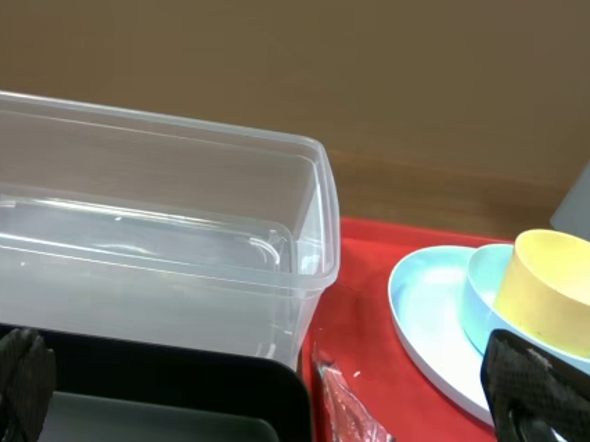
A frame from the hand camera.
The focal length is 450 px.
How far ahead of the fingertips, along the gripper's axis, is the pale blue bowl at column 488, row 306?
Measured along the approach axis, the fingertips are short of the pale blue bowl at column 488, row 306 by 16.6 cm.
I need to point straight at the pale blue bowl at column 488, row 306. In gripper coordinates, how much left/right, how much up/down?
The alignment correction needed for the pale blue bowl at column 488, row 306 in the end effector's frame is 14.8 cm to the right and 12.9 cm down.
